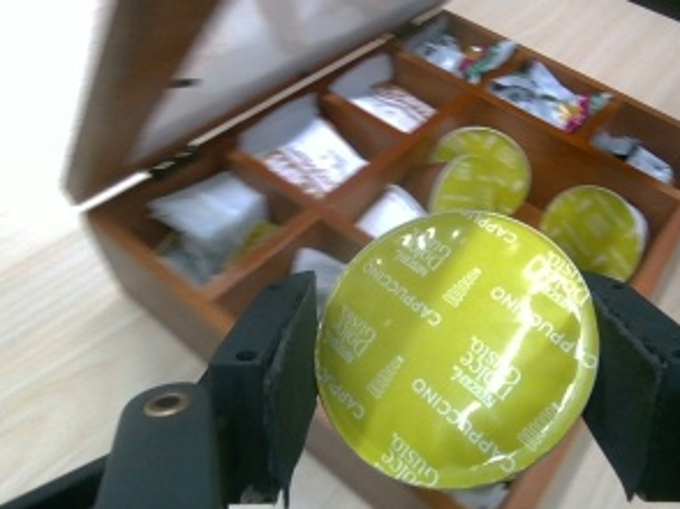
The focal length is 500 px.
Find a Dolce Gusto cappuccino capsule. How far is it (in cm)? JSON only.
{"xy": [456, 352], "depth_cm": 8.0}
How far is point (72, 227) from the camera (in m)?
0.252
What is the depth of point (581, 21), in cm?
47.3
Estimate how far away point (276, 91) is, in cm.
24.4
